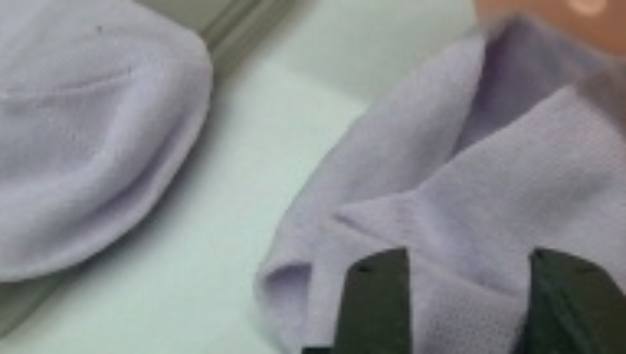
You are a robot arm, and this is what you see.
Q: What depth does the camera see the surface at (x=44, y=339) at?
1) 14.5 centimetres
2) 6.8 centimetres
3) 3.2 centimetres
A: 1) 14.5 centimetres
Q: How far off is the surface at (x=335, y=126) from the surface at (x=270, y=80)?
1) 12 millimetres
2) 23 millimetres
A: 2) 23 millimetres
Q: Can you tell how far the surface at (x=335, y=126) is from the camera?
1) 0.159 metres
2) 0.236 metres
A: 1) 0.159 metres
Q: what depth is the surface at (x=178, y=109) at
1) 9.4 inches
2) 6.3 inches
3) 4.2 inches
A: 2) 6.3 inches
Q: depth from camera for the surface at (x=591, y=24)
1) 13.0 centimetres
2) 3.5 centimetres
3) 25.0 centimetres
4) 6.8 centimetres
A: 1) 13.0 centimetres
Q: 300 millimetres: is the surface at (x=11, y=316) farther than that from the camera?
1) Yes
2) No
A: 2) No
